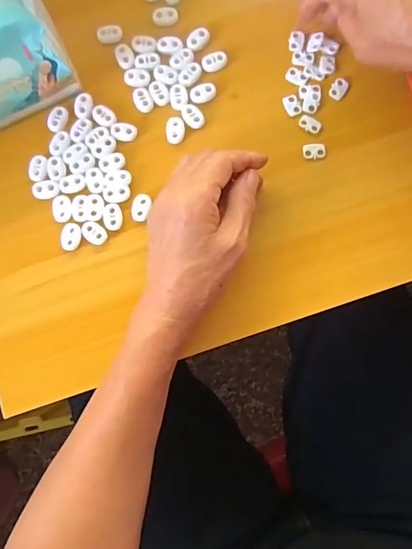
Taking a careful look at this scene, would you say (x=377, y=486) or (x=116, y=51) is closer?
(x=116, y=51)

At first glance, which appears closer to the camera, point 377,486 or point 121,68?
point 121,68

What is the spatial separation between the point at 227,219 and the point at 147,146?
0.114m

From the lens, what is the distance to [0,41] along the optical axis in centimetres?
31.9

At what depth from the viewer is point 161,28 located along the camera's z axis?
388mm

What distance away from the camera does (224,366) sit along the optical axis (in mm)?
859

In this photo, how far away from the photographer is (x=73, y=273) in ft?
1.184

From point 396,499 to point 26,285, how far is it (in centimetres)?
40.5

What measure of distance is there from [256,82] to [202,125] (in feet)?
0.201

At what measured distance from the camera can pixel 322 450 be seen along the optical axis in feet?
1.558

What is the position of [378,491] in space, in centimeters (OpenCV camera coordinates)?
(17.4, 21.9, 44.2)

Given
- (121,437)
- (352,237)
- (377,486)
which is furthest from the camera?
(377,486)

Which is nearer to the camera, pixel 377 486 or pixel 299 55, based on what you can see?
pixel 299 55

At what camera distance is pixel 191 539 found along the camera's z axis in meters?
0.450

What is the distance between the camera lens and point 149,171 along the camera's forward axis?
14.59 inches

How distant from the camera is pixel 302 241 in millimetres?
362

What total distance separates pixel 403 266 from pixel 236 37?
9.58 inches

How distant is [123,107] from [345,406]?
0.380 metres

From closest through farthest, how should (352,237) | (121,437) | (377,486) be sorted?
(121,437) → (352,237) → (377,486)

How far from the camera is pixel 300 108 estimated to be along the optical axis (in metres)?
0.373

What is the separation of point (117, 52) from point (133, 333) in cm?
25.0

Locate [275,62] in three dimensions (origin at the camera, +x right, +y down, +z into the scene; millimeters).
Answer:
(60, -184, 380)

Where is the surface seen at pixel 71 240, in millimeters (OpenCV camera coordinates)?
(-112, -28, 363)
